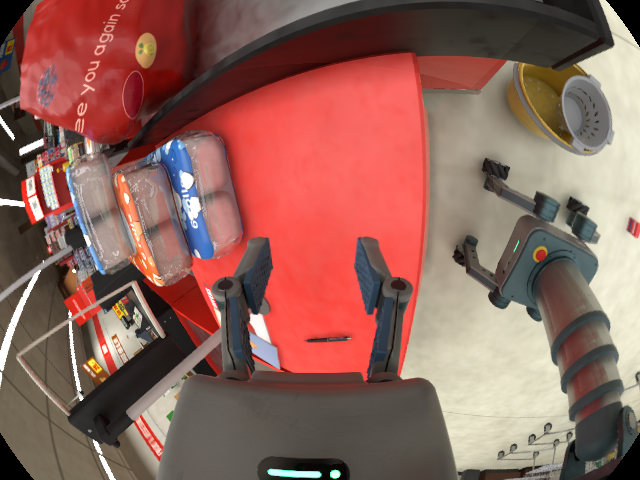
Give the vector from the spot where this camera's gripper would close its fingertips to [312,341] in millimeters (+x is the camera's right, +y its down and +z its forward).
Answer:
(-12, 210, 328)

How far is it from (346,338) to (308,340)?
11.0 cm

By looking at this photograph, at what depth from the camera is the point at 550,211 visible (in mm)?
376

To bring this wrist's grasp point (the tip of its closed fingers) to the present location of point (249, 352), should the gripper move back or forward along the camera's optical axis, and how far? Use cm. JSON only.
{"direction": "back", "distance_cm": 5.4}

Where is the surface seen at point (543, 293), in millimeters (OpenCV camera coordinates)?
(556, 133, 350)

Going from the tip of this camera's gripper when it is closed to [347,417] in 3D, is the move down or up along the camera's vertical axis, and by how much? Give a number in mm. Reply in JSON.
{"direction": "down", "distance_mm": 26}

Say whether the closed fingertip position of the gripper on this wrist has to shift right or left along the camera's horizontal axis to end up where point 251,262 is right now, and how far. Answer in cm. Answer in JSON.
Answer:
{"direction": "left", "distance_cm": 3.2}

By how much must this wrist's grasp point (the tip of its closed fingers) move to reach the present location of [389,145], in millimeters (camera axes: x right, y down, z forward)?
(84, -122, 98)

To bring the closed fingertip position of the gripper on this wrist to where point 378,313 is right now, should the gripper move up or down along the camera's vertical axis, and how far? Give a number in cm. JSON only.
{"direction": "down", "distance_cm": 2.2}

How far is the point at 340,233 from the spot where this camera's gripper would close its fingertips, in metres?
0.188

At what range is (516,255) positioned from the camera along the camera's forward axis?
449 mm

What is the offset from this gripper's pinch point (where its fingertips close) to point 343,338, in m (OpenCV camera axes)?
(0.050, 0.176, 0.271)

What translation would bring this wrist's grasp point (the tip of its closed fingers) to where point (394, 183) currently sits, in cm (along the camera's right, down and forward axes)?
(9.2, -8.1, 11.5)

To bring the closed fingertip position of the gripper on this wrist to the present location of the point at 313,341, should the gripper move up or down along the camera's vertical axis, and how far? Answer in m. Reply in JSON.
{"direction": "down", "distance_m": 0.209}

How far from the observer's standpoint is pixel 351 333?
0.403 metres

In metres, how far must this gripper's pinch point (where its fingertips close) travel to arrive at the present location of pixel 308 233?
0.214

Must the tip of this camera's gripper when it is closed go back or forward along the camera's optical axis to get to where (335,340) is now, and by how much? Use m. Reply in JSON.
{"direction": "forward", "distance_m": 0.285}

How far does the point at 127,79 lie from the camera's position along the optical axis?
0.190 metres
